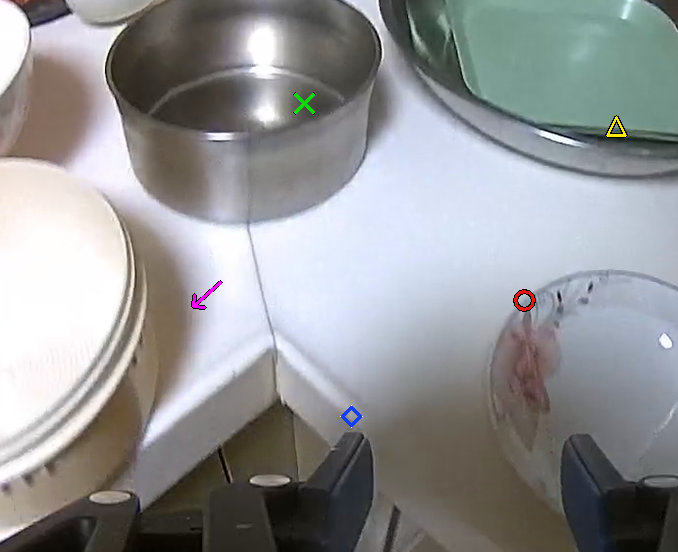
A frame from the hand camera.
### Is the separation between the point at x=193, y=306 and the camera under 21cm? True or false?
false

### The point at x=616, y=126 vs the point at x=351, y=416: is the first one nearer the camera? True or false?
false

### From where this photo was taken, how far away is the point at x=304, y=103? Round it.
Seen from the camera, the point at x=304, y=103 lies at a depth of 33cm.

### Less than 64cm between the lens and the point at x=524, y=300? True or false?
true

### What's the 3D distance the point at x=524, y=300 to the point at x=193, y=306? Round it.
Going straight from the point at x=524, y=300 to the point at x=193, y=306 covers 12cm.

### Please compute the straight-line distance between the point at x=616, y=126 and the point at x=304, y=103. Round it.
Measured point to point, the point at x=616, y=126 and the point at x=304, y=103 are 15cm apart.

